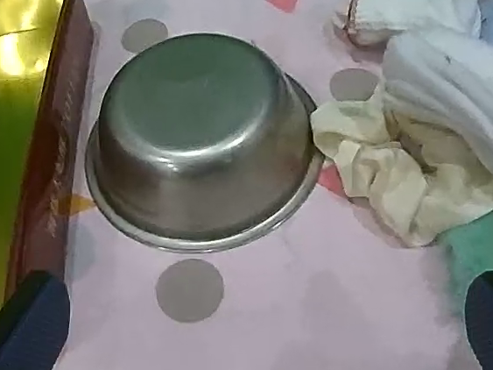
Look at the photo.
Q: which direction does the cream cloth at (394,168) need to be dragged to reach the steel bowl at (206,142), right or left? Return JSON.
A: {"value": "left"}
Q: Getting the cream cloth at (394,168) to the folded white sock means moving it which way on screen, right or left? Return JSON.
A: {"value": "right"}
Q: Which way, up or down in the image, would the cream cloth at (394,168) have to slide to end up at the folded white sock? Return JSON.
A: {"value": "up"}
Q: Does the steel bowl at (206,142) have a width larger than 8in? Return JSON.
A: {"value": false}
